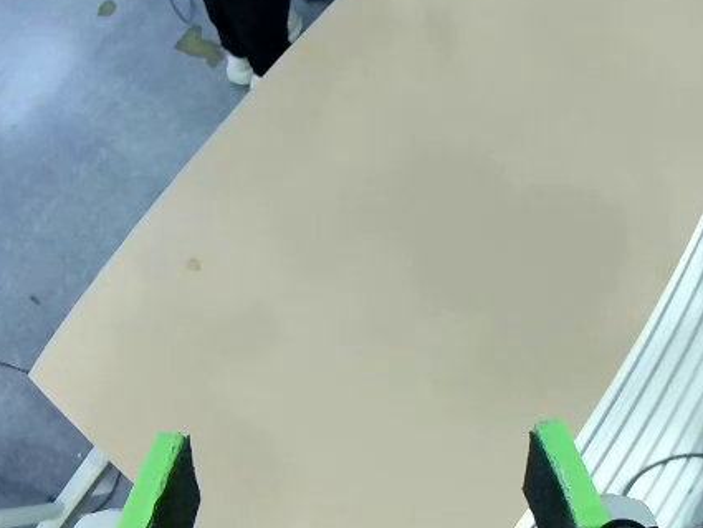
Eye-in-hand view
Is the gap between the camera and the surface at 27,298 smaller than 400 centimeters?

yes

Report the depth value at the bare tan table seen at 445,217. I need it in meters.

0.726

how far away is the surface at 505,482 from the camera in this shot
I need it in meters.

0.632

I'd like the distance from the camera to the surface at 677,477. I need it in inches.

28.9

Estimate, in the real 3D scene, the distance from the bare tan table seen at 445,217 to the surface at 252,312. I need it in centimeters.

26.1

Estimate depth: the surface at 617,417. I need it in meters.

0.768

